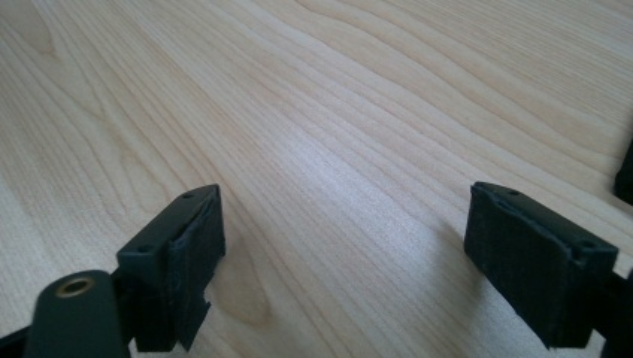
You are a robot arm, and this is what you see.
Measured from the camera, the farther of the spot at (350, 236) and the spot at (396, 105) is the spot at (396, 105).
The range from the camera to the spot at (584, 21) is 15.8 cm.
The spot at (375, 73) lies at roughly 14.0 cm from the camera.
